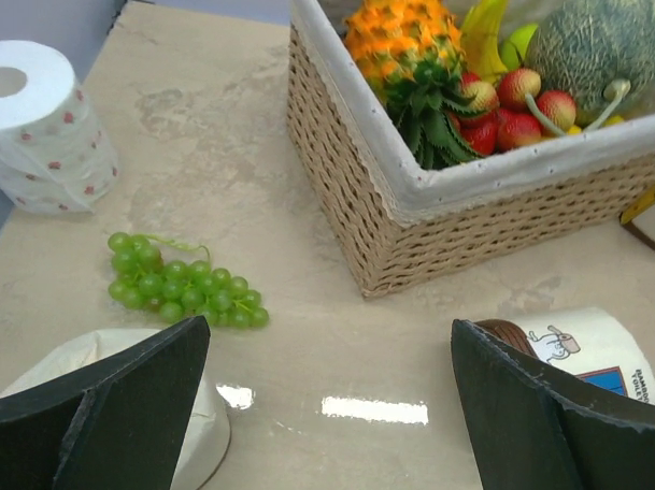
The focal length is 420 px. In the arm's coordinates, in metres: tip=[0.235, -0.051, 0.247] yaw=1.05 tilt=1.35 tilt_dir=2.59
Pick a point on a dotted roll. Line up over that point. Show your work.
Dotted roll: pixel (48, 129)
Going straight down, the gripper lands at: (305, 426)
Offset right in the picture ≈ -0.222 m
Offset up in the picture ≈ 0.210 m
Picture right, in the arm's axes = (cos(yaw), sin(yaw)) = (cos(1.05), sin(1.05)) = (0.498, 0.867)
Picture up, in the arm's axes = (-sin(yaw), cos(yaw)) = (-0.867, 0.498)
Move = offset right * picture right + offset up * picture up = -0.222 * (0.498, 0.867) + 0.210 * (-0.867, 0.498) = (-0.293, -0.088) m
Goal = tip + move = (0.235, -0.051) + (-0.293, -0.088) = (-0.058, -0.139) m
Length of the move = sqrt((-0.293)^2 + (-0.088)^2) = 0.306 m
Lined up before the move (within 0.02 m)? 0.306 >= 0.02, so no
